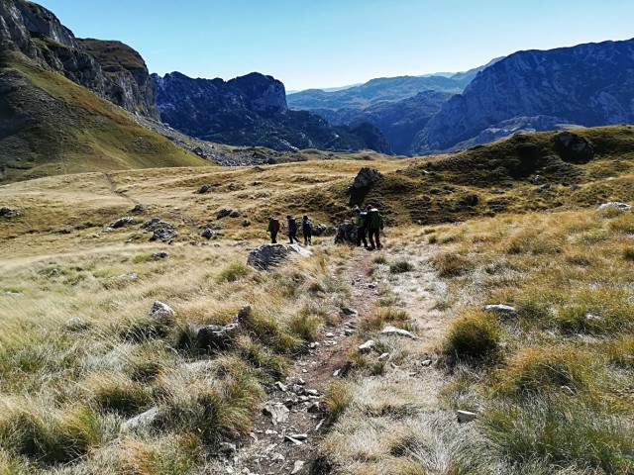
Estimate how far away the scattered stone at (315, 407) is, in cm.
594.9
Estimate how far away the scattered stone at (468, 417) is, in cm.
483.6
